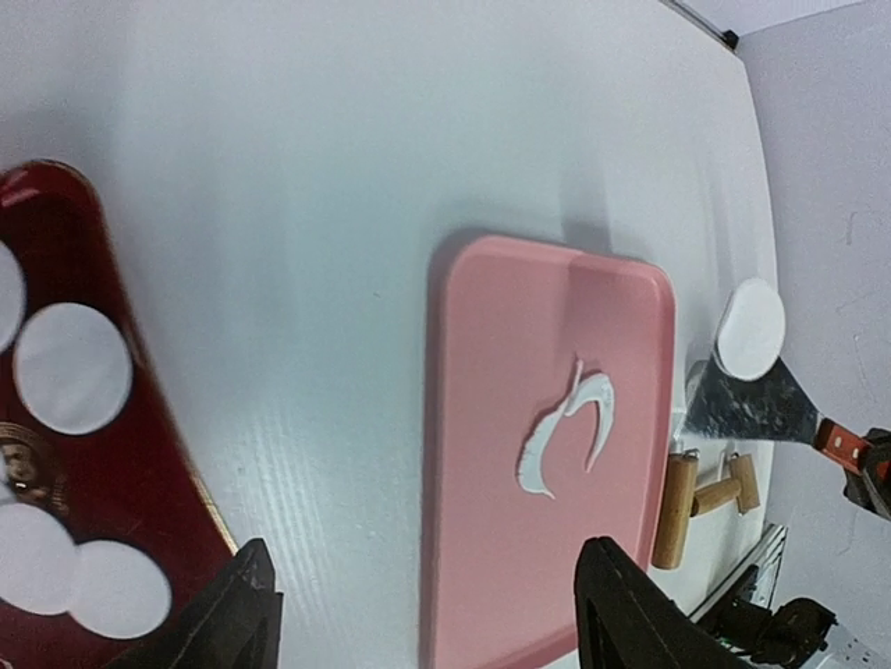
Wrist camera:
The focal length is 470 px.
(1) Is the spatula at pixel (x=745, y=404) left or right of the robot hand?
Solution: Right
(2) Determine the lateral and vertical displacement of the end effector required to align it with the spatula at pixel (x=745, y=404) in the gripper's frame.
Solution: Right: 7.0 inches, down: 2.0 inches
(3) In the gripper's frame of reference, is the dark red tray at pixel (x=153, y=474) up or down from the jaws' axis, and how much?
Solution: Down: 1.8 inches
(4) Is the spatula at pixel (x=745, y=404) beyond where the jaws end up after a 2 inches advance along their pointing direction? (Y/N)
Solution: Y
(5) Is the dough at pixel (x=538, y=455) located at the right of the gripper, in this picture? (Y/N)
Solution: Y
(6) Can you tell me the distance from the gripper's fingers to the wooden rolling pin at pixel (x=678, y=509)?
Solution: 13.8 inches
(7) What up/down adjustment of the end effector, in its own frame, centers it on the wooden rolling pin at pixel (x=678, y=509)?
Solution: Down: 8.2 inches
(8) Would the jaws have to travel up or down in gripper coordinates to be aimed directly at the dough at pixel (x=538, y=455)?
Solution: Down
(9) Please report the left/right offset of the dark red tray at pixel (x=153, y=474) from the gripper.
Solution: Left: 4.8 inches
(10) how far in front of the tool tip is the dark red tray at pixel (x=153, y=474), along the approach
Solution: 2.6 inches
